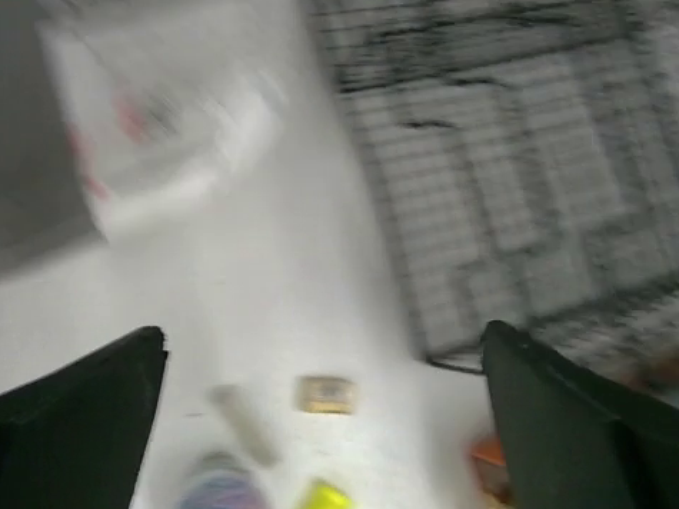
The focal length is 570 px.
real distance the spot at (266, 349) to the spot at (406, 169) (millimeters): 171
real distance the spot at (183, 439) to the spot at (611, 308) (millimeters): 344
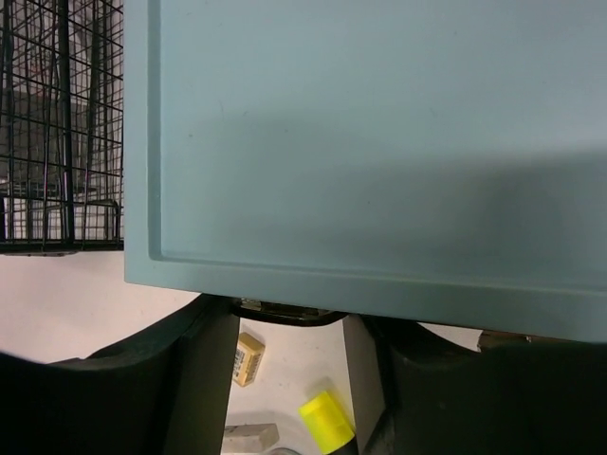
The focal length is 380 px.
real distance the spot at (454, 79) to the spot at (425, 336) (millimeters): 53
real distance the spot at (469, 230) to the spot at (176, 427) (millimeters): 68
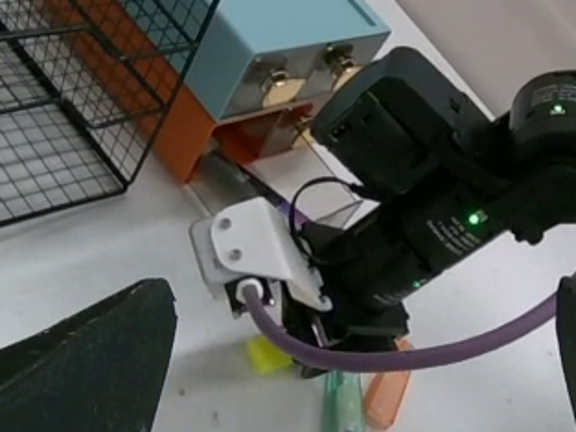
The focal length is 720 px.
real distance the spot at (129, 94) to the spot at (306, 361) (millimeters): 308
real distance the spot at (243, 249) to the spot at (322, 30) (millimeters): 235
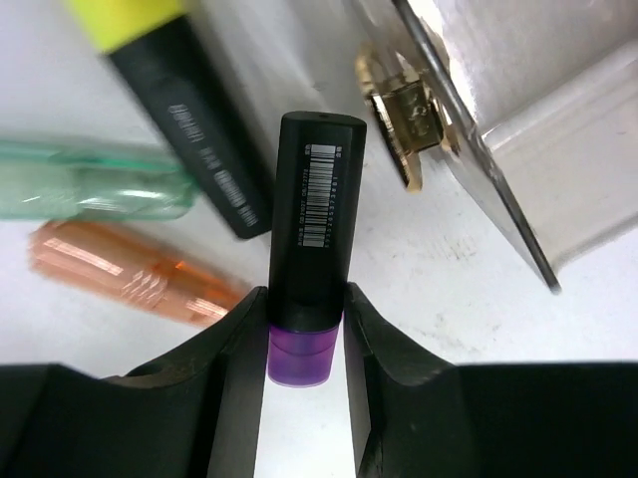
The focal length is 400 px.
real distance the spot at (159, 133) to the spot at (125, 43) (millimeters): 27
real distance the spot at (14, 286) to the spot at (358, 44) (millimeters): 169
